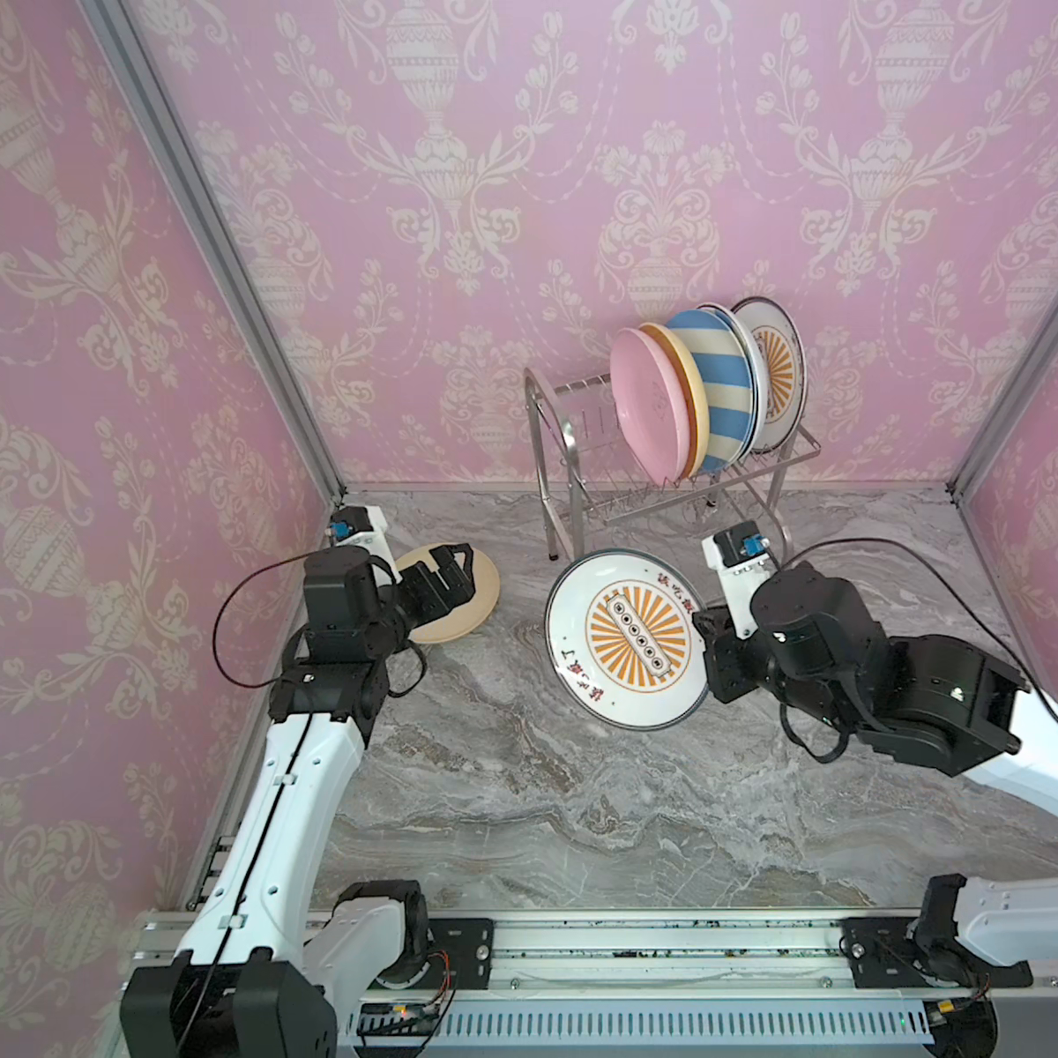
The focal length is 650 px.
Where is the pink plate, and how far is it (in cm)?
(641, 394), 87.5 cm
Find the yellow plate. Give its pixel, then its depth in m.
(697, 398), 0.733 m
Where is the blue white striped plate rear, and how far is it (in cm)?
(724, 367), 79.3 cm
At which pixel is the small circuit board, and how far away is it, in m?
(393, 1019), 0.747 m
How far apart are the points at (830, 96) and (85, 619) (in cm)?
102.5
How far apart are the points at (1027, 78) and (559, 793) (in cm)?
104.2
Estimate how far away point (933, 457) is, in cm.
122.5
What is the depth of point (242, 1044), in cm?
38.3
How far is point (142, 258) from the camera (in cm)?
78.8
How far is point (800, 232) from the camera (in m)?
0.901
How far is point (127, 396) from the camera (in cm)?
76.8
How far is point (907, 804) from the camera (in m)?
0.866
